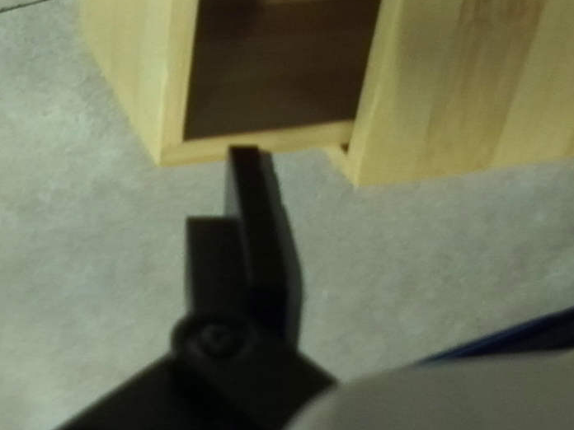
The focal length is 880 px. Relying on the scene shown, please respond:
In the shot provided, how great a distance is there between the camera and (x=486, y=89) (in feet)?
0.67

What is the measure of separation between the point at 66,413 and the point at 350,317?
6.65 inches

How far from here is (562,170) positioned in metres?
0.52

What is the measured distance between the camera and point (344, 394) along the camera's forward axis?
0.08 meters

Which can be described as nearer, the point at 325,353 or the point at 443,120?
the point at 443,120

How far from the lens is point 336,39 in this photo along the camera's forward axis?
0.24m

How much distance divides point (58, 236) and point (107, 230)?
0.076ft

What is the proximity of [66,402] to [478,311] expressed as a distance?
0.26 meters

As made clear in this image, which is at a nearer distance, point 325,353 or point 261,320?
point 261,320

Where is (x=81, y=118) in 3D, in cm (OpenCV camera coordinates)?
(-8.5, -4.0, 35.6)

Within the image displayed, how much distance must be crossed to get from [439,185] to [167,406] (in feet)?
1.28

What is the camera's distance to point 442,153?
0.697 ft

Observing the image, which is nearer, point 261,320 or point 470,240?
point 261,320

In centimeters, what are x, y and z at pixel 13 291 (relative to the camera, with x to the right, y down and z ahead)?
(-12.7, 3.6, 39.7)

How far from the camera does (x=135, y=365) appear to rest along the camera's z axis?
1.530 feet

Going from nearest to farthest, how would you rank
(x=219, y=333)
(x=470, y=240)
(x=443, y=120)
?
(x=219, y=333) < (x=443, y=120) < (x=470, y=240)

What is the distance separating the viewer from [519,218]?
0.53 metres

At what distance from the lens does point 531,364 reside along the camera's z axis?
0.283 feet

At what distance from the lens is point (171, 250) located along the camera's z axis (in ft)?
1.40

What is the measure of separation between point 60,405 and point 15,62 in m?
0.21

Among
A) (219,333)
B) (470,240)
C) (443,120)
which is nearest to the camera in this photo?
(219,333)

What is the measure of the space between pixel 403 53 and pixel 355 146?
26 millimetres

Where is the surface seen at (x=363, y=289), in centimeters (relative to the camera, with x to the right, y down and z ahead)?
(4.1, 4.1, 50.9)
